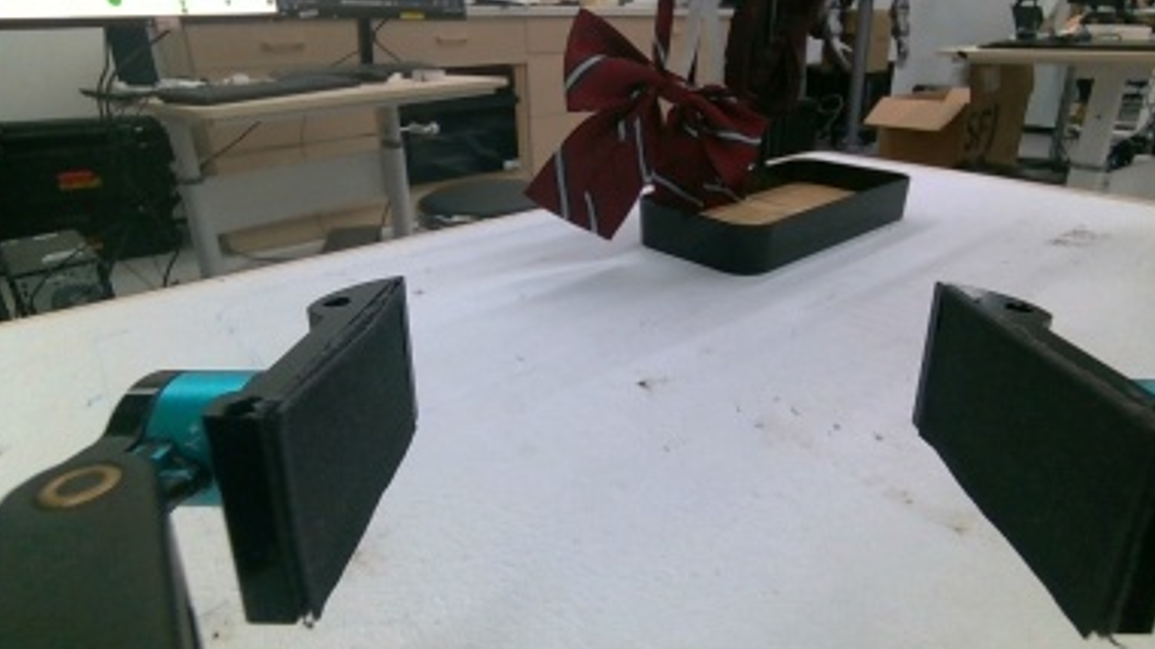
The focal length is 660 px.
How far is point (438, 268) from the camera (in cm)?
39.6
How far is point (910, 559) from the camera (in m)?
0.18
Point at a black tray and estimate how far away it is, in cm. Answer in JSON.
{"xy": [735, 247], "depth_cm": 37.4}
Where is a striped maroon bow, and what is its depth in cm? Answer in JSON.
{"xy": [683, 153], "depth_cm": 38.4}
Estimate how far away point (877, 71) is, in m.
3.59
